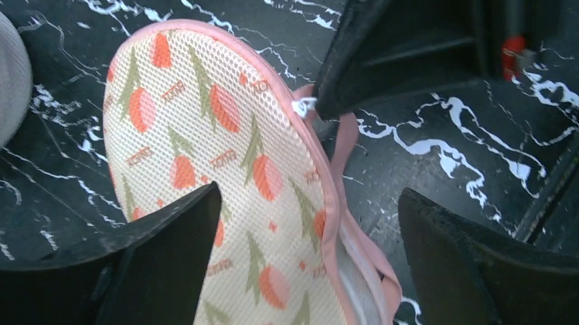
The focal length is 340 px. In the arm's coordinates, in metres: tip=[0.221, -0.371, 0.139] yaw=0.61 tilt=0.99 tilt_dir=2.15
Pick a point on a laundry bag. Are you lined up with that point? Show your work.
Laundry bag: pixel (207, 119)
Going straight down, the gripper lands at: (306, 195)
Offset right in the picture ≈ -0.059 m
Offset up in the picture ≈ 0.046 m
Picture right, in the arm's axes = (cos(yaw), sin(yaw)) = (cos(0.61), sin(0.61)) = (0.820, 0.573)
Picture up, in the arm's axes = (-sin(yaw), cos(yaw)) = (-0.573, 0.820)
Move = offset right × picture right + offset up × picture up = -0.059 × (0.820, 0.573) + 0.046 × (-0.573, 0.820) = (-0.075, 0.004) m
Goal = tip + move = (0.221, -0.371) + (-0.075, 0.004) = (0.146, -0.367) m
Distance to move = √((-0.075)² + 0.004²) = 0.075 m
Lined up (within 0.02 m)? 0.075 ≥ 0.02, so no
